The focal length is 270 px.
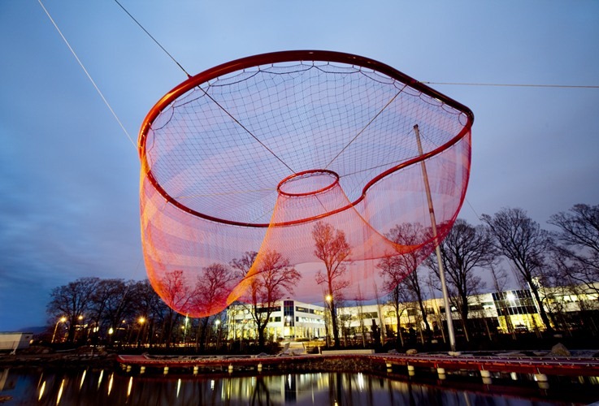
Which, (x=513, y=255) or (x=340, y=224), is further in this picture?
(x=513, y=255)

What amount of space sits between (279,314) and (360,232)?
149ft

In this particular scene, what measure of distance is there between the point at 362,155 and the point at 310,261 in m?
4.41

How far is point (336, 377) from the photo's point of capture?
10742 millimetres

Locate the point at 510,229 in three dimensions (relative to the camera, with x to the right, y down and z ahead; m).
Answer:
(15.61, 1.96, 19.78)

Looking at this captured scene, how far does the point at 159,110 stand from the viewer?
4.30 meters

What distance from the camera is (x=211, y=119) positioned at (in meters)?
4.72

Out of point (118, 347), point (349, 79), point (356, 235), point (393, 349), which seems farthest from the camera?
point (118, 347)

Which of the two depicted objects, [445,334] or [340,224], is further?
[445,334]

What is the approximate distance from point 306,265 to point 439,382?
18.5 feet

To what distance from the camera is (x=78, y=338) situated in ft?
128

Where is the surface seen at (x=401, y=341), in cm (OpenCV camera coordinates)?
(670, 907, 1745)

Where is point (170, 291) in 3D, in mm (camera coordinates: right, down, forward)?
(-4348, 2995, 8977)

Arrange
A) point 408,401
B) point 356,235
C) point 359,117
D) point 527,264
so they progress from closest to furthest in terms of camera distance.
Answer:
point 359,117
point 408,401
point 356,235
point 527,264

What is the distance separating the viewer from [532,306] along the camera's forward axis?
3812 cm

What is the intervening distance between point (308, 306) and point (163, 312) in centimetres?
2683

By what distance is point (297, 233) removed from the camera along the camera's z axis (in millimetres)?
8547

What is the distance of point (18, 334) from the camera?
1314 inches

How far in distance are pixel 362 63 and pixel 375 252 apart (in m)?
5.79

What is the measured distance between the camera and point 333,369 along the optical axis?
41.8 ft

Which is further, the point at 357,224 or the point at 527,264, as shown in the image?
the point at 527,264

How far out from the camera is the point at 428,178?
24.7ft

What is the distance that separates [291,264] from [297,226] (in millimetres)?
1387
